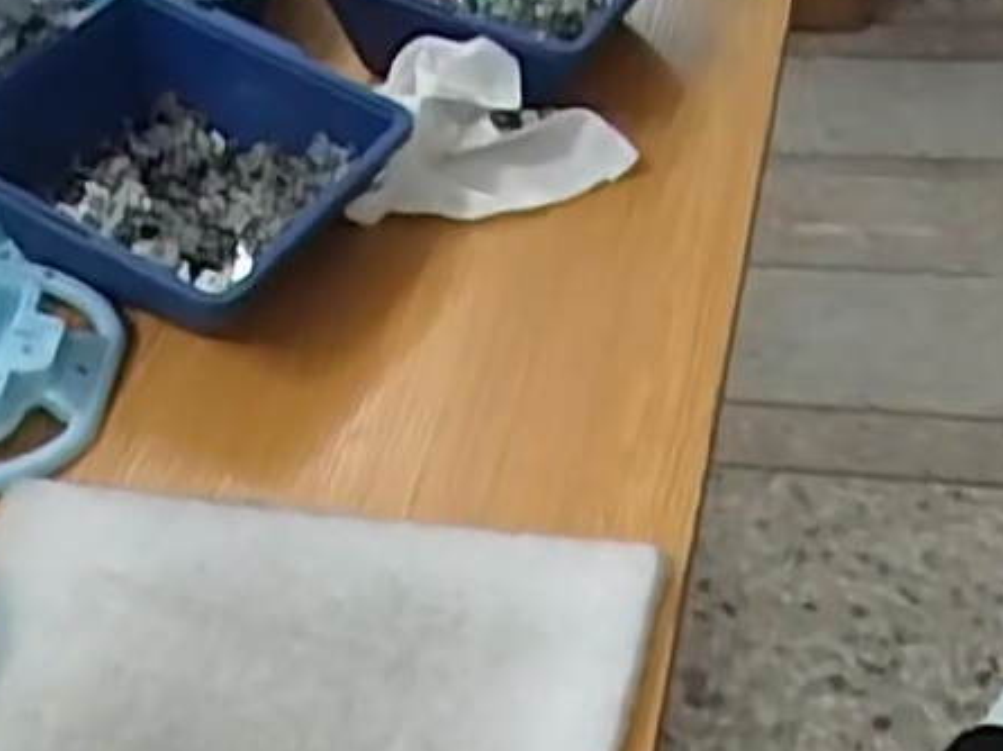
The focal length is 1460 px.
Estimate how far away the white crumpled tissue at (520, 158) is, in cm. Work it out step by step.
Edge pixels: (378, 173), (636, 164)
True span ≈ 10.2 cm
Span in pixels = √((636 - 378)² + (173 - 164)²) = 258 px
Distance = focal length · true span / span in pixels = 1460 · 10.2 / 258 = 57.7 cm
